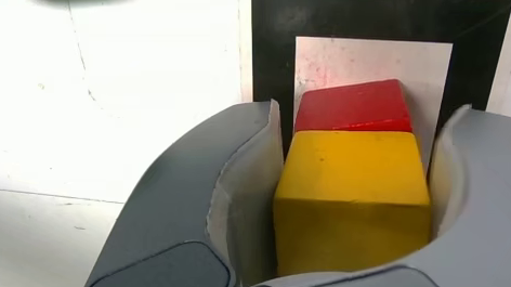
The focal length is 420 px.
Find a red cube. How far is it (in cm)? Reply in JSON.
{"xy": [371, 106], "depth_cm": 15.3}
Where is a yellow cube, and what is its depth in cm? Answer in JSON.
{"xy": [352, 205], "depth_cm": 10.7}
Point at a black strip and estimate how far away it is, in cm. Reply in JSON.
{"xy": [470, 23], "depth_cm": 15.9}
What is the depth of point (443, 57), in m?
0.167
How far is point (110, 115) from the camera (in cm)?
20.1
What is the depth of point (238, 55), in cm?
17.8
